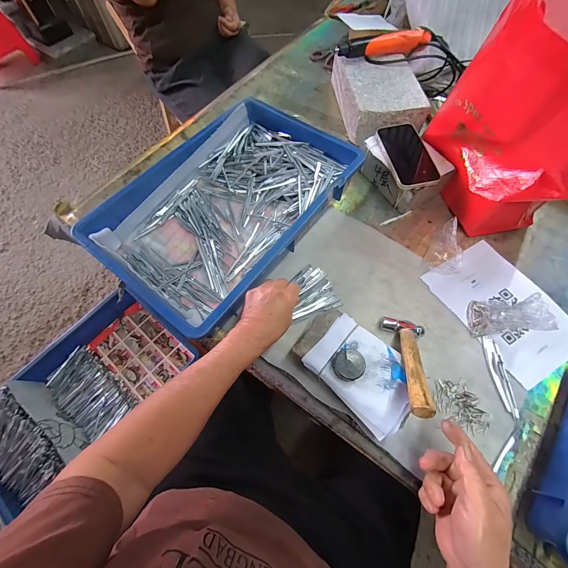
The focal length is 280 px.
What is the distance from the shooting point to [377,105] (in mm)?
529

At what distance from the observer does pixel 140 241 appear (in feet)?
1.63

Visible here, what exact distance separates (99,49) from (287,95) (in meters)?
1.53

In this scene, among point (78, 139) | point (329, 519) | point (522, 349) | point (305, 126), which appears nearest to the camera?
point (329, 519)

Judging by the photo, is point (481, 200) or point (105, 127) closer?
point (481, 200)

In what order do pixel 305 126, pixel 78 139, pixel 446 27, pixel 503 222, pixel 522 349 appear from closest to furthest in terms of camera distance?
pixel 522 349 → pixel 503 222 → pixel 305 126 → pixel 446 27 → pixel 78 139

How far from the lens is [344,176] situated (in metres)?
0.47

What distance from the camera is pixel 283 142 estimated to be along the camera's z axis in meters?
0.53

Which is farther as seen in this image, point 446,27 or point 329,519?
point 446,27

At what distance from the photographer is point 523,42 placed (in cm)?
30.0

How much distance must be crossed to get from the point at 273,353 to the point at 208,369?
112mm

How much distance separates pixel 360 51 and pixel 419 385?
63.8 cm

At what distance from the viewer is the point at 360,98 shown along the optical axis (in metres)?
0.54

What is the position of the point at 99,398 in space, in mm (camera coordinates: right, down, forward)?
(-403, 250, 605)

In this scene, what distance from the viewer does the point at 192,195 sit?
53.2 cm

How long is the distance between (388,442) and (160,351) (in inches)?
21.48

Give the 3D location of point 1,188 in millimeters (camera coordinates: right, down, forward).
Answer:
(-1202, -408, 1183)

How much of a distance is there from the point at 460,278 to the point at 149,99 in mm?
1636

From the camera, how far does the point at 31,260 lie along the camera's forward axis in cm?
106.8

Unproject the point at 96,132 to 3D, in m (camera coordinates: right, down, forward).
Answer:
(-0.894, -0.722, 1.323)

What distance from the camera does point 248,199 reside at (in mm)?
525

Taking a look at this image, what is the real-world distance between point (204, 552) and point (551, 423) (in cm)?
44.9

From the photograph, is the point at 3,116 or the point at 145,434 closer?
the point at 145,434
